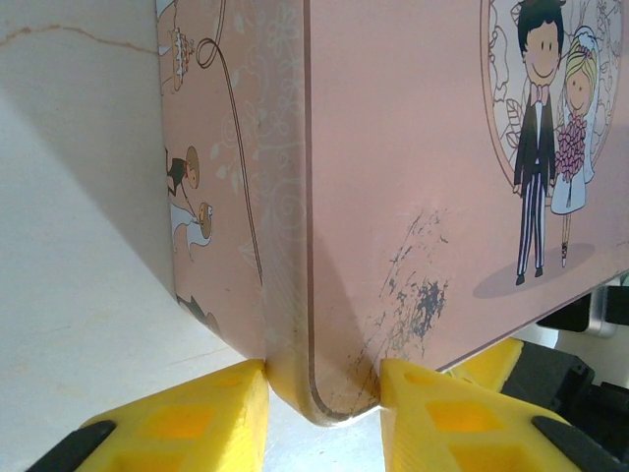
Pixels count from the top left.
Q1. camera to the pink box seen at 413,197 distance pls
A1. 9.7 cm

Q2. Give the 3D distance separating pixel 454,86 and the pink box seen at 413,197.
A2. 3.3 cm

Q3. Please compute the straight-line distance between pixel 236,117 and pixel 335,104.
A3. 2.9 cm

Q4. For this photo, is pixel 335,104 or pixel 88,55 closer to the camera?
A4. pixel 335,104

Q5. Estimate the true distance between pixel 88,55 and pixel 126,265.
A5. 6.9 cm

